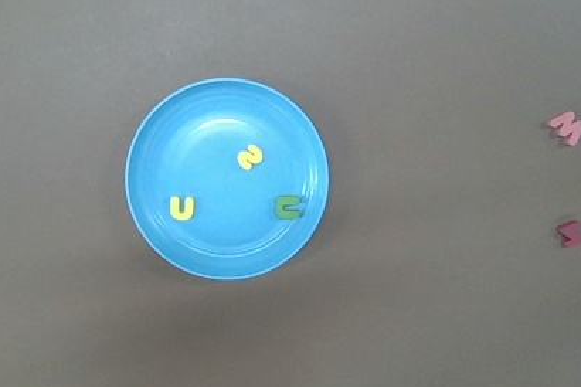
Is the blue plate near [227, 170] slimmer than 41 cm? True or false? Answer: true
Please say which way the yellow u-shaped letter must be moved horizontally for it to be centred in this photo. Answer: right
